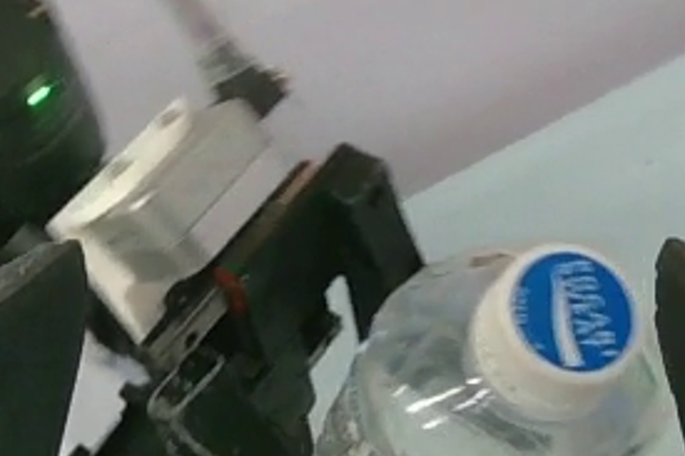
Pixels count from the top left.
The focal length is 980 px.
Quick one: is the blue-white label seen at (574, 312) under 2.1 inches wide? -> Yep.
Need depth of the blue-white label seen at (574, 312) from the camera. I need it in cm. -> 19.6
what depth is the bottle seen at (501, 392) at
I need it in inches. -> 8.0
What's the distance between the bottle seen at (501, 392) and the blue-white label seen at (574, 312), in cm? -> 2.3
